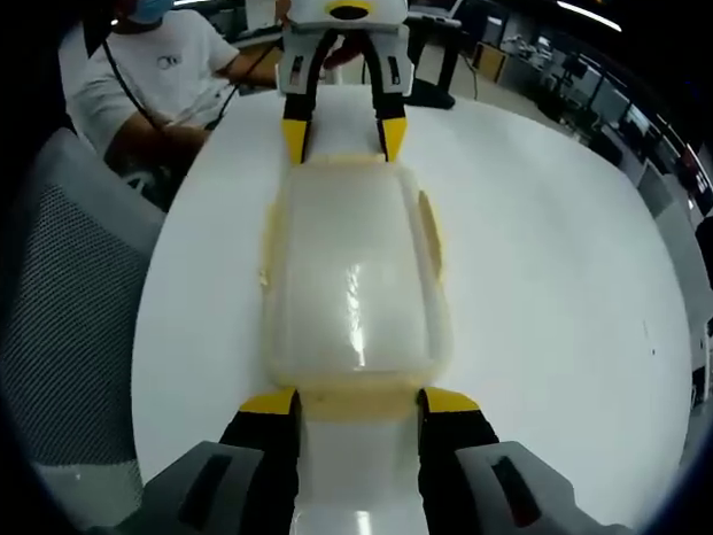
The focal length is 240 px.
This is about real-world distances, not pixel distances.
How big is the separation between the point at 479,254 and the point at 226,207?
214 millimetres

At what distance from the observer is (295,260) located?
6.44 inches

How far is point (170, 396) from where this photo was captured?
0.112 meters

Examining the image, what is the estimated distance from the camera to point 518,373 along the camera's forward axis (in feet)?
0.430

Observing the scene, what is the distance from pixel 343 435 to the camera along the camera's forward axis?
0.373ft

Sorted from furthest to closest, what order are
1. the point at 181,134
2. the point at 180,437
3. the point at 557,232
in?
the point at 181,134 → the point at 557,232 → the point at 180,437

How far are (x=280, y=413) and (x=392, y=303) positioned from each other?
9.6 cm

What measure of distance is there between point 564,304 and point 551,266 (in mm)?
38

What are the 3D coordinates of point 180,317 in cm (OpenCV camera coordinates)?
(-12.6, 3.5, 13.9)

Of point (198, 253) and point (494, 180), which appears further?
point (494, 180)

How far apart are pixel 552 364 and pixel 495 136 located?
0.314m

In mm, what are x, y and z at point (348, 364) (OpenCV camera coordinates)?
(-5, 56, 133)

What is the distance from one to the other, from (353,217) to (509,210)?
156mm

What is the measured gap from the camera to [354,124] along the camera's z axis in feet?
0.829

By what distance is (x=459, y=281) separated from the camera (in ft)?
0.534

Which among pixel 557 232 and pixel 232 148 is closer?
pixel 557 232

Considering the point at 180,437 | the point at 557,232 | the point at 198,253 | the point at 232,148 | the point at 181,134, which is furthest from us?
the point at 181,134

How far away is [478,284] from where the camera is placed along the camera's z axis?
0.163m

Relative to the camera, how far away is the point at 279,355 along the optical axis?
13.3 cm

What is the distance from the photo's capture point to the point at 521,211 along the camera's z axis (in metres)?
0.205

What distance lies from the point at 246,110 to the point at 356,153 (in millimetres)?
207

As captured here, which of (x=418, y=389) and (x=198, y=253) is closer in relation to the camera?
(x=418, y=389)

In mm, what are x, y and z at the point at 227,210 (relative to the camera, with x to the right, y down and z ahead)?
(-110, -49, 184)
